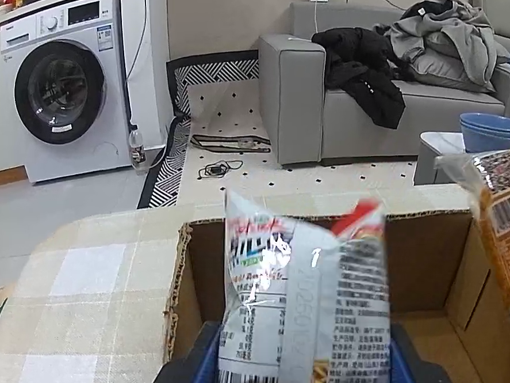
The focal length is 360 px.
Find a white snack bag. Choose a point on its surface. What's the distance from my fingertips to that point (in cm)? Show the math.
Where the fingertips would meet: pixel (306, 336), depth ≈ 13.1 cm
White snack bag: pixel (306, 328), depth ≈ 10.4 cm
Ahead = object depth - fingertip depth = 10.4 - 13.1 = -2.7 cm
Right of the fingertips ≈ 0.0 cm
Down from the fingertips ≈ -1.0 cm
Distance = √(ahead² + right² + down²) = √((-2.7)² + 0.0² + (-1.0)²) = 2.9 cm
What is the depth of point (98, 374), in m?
0.305
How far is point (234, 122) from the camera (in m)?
2.341
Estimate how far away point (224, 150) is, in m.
2.089
